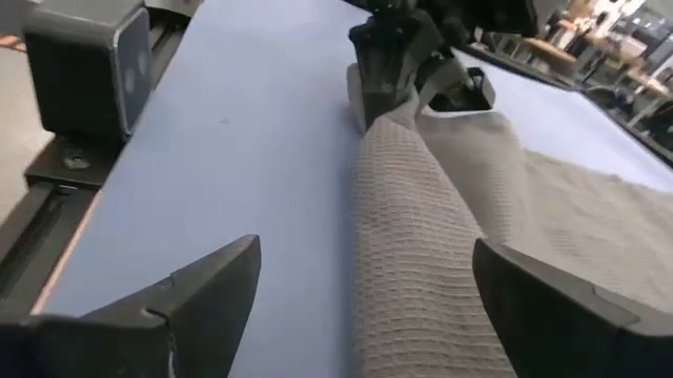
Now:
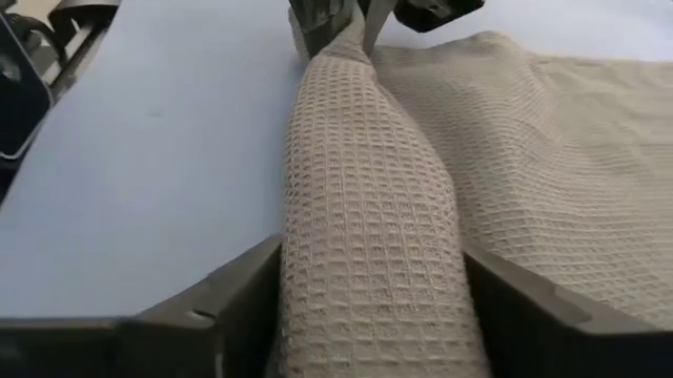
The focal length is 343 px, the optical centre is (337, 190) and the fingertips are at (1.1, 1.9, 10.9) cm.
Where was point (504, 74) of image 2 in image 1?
[506, 155]
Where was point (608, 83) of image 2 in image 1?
[563, 181]
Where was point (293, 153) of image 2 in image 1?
[370, 194]
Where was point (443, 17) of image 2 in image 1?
[458, 107]
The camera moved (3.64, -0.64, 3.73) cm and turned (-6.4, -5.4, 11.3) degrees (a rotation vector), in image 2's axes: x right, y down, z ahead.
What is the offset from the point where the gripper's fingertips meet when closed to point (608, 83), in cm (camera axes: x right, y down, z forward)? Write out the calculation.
In image 1: (563, 181)
Lens distortion: small
Corrected for the turn = (563, 181) rotated by (6.4, 5.4, -11.3) degrees = (606, 89)
Shift in y = 89 - 83 = 6 px, too small to triangulate
Estimated depth ≈ 23.6 cm
Right of the camera ≈ 18.9 cm
Down from the camera ≈ -7.5 cm
Offset = (right, down, depth) - fingertips = (18.9, -7.5, 23.6) - (1.1, 1.9, 10.9) = (17.8, -9.4, 12.7) cm
Between the fingers? no
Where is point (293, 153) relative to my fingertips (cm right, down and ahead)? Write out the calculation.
In image 1: (370, 194)
Lens distortion: small
Corrected for the turn = (370, 194) rotated by (6.4, 5.4, -11.3) degrees = (399, 146)
Shift in x = 399 - 293 = 106 px
Pixels from centre = 399 - 337 = 62 px
Depth = (focal length × move right - pixels from centre × move ahead) / shift = (343 × 3.64 - 62 × 3.73) / 106 = (1248.52 - 231.26) / 106 = 1017.26 / 106 = 9.6 cm
Right of the camera = (x - centre x) × depth / focal length = (293 - 337) × 9.6 / 343 = -1.2 cm
Down from the camera = (y - centre y) × depth / focal length = (153 - 190) × 9.6 / 343 = -1.0 cm
Offset = (right, down, depth) - fingertips = (-1.2, -1.0, 9.6) - (1.1, 1.9, 10.9) = (-2.3, -2.9, -1.3) cm
Between the fingers? no
